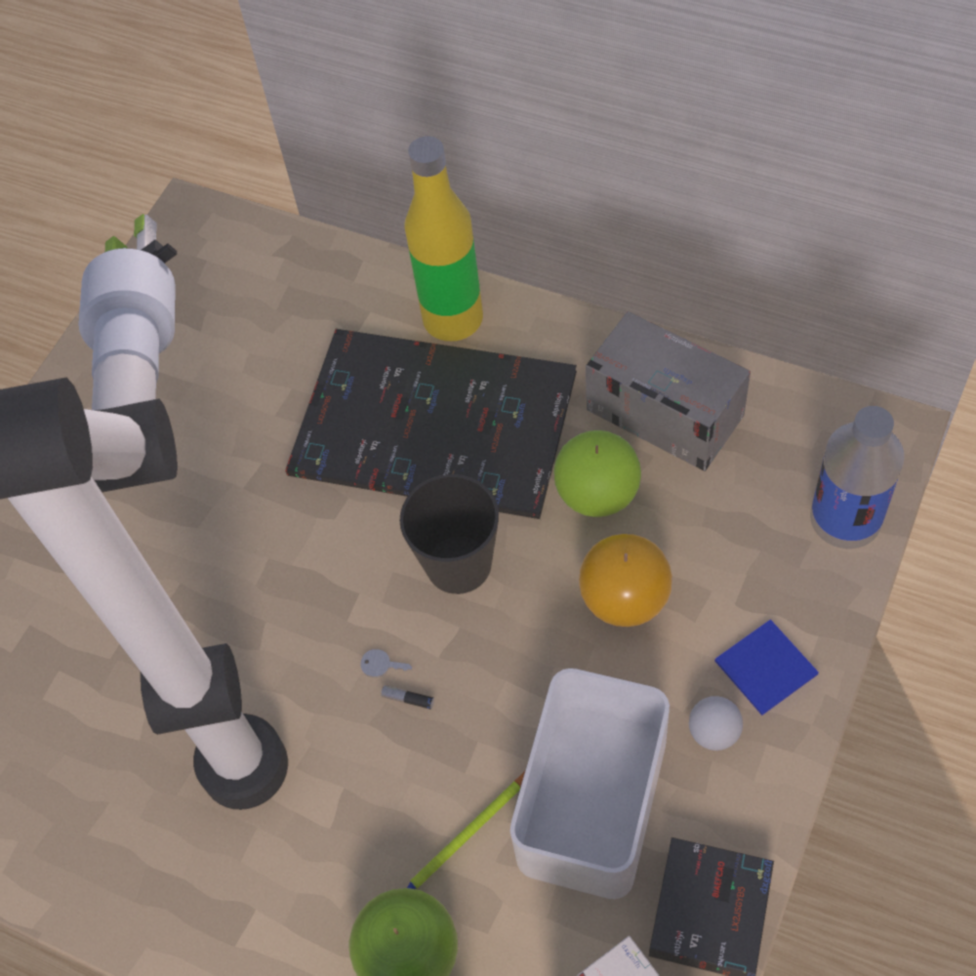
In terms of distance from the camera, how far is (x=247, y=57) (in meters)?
2.895

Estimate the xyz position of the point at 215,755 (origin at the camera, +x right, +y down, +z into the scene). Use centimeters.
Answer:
(-20.8, 20.4, 107.8)

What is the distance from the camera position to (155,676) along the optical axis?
3.082 feet

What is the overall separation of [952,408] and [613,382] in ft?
1.803

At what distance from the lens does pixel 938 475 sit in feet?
7.496

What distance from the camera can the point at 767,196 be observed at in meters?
1.444

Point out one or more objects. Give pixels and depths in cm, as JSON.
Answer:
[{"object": "key", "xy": [380, 664], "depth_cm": 119.9}, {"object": "battery", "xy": [407, 697], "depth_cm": 117.5}]

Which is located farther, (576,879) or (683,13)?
(683,13)

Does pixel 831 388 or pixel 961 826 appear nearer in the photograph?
pixel 831 388

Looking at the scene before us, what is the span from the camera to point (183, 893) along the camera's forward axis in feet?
3.664

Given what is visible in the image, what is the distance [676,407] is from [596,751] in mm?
303

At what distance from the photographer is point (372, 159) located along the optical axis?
5.476 feet

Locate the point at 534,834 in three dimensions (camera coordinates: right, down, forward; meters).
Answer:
(0.037, 0.274, 1.116)

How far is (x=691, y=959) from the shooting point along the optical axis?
3.407 feet

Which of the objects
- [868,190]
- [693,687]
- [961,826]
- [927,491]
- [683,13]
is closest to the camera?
[693,687]

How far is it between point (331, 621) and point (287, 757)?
0.129 m

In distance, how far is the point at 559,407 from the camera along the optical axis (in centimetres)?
130.8

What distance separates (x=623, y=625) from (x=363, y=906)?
307 millimetres
